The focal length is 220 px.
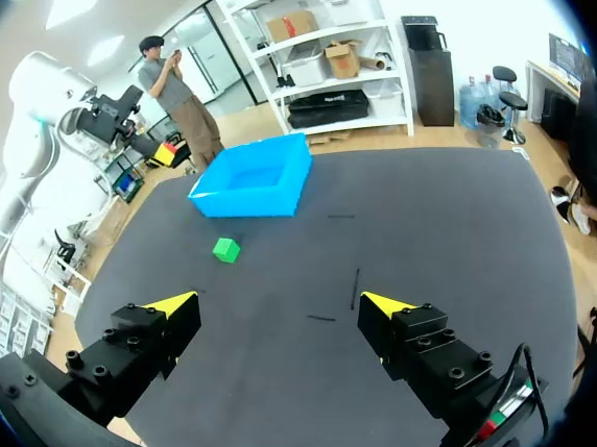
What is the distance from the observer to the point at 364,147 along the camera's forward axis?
1.620 metres

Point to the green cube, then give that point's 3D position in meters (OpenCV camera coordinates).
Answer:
[227,250], at (-0.117, 0.045, 0.349)

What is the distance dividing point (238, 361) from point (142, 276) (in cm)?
34.4

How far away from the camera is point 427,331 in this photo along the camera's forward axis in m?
0.067

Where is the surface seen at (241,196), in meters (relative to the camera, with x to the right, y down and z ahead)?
(-0.098, -0.047, 0.371)

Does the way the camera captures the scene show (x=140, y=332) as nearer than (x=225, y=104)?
Yes

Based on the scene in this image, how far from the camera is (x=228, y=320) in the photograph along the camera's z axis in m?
0.294

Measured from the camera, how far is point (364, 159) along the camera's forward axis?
42.1 centimetres

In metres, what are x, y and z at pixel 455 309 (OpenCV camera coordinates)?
(0.186, 0.102, 0.197)

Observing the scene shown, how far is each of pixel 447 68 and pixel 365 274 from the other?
5.908 ft

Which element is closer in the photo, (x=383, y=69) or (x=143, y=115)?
(x=383, y=69)

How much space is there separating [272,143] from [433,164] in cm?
33.1

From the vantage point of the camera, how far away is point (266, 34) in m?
1.277

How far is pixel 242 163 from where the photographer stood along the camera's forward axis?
1.689 ft

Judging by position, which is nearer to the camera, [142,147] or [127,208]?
[142,147]

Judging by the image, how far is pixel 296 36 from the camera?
1161mm

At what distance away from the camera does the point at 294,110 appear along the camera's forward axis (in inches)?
70.15

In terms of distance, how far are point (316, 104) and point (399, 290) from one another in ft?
6.001
